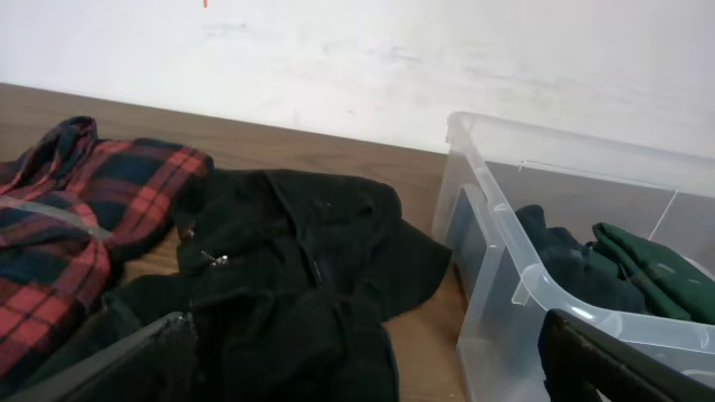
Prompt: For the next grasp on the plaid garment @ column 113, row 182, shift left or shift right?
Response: left

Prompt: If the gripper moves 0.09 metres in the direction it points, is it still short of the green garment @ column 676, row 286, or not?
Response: yes

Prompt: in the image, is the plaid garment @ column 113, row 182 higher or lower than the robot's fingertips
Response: higher

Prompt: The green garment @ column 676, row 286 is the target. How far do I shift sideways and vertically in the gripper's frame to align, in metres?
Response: 0.265 metres right and 0.123 metres down

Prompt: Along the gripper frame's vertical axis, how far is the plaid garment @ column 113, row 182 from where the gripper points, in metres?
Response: 0.053 metres down

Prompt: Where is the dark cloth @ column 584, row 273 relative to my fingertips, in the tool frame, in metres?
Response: 0.187 metres right, 0.112 metres down and 0.172 metres forward

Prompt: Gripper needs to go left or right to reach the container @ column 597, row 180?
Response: right

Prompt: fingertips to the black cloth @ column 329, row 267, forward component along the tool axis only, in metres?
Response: ~0.136 metres

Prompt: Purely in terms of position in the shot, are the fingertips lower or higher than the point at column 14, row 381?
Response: higher

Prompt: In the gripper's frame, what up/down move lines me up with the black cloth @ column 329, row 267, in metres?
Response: 0.080 metres down

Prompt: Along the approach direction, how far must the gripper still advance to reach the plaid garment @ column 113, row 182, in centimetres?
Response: ~22.4 centimetres

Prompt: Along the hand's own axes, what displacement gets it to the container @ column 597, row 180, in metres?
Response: 0.268 metres right, 0.084 metres down and 0.305 metres forward

